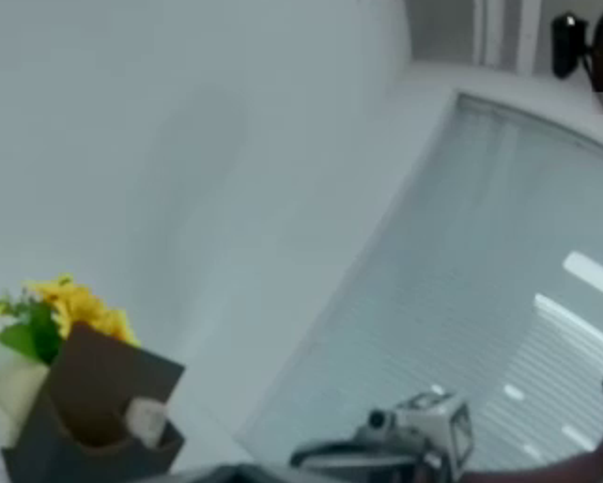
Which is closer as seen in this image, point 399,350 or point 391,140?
point 399,350

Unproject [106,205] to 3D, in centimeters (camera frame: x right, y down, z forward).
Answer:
(-35.6, -8.7, 46.4)

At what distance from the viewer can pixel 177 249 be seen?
2.080 ft

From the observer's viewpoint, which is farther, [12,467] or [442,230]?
[442,230]

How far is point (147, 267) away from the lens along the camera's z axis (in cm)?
57.4

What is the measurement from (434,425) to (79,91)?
2.125 feet

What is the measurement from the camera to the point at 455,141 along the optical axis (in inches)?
43.30

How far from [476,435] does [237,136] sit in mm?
901

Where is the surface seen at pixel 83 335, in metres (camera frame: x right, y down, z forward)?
(-0.168, 0.065, 0.170)

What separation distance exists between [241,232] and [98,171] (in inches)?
16.81

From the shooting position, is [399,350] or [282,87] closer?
[399,350]

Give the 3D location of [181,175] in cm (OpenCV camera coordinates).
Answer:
(-25.2, -15.3, 59.4)

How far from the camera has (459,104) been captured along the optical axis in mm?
1245

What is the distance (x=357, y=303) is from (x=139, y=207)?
1.957 ft

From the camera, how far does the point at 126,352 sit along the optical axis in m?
0.210

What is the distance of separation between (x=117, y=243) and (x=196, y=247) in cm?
21.0

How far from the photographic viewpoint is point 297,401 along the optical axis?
0.647m

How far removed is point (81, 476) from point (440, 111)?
58.95 inches

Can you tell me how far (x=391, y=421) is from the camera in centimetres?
23.3

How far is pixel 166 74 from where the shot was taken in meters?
0.505

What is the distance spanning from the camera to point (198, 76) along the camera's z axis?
0.565m

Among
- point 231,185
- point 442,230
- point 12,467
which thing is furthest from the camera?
point 442,230

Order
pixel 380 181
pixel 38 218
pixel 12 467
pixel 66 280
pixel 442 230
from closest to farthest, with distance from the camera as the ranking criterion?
pixel 12 467 < pixel 66 280 < pixel 38 218 < pixel 442 230 < pixel 380 181
